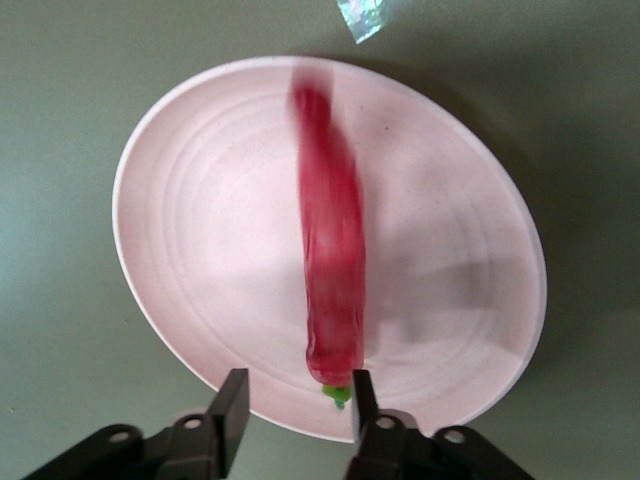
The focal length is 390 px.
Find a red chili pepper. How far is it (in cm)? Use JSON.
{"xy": [327, 175], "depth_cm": 14.6}
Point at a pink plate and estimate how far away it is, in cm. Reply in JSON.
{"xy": [207, 217], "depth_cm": 19.1}
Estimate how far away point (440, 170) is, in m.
0.143
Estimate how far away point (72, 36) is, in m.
0.174
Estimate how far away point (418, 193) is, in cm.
15.3
